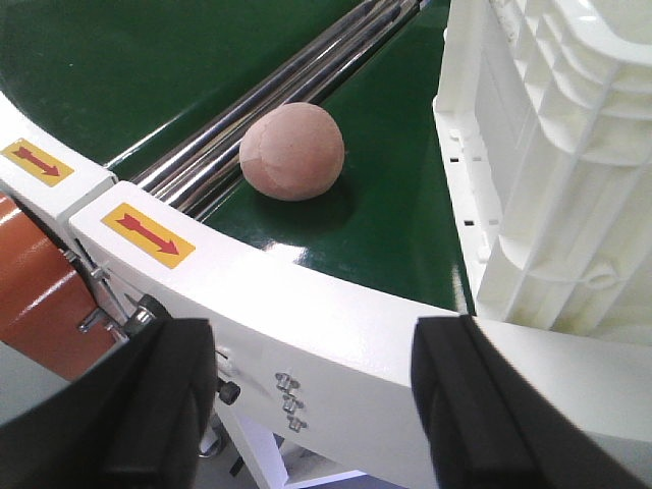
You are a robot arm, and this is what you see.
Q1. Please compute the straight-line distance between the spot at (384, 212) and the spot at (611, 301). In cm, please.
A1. 19.0 cm

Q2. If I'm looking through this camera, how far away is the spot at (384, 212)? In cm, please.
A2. 43.5 cm

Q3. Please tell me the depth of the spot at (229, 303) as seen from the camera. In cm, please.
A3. 34.7 cm

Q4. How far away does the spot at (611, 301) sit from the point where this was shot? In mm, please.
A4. 289 mm

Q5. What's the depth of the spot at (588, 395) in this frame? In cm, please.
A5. 28.5 cm

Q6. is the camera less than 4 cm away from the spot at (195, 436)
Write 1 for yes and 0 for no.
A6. 0

